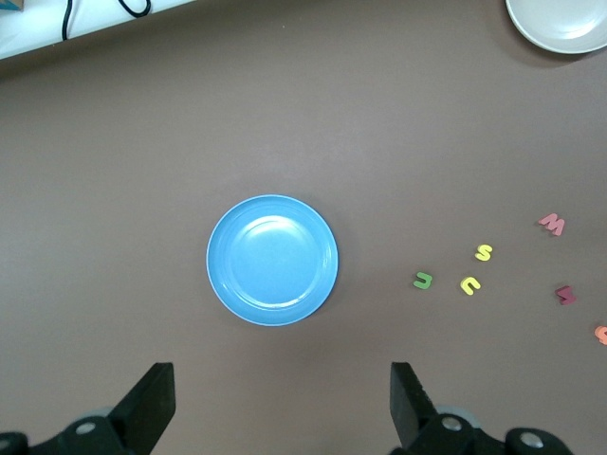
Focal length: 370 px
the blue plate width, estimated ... 0.196 m
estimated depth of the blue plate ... 0.568 m
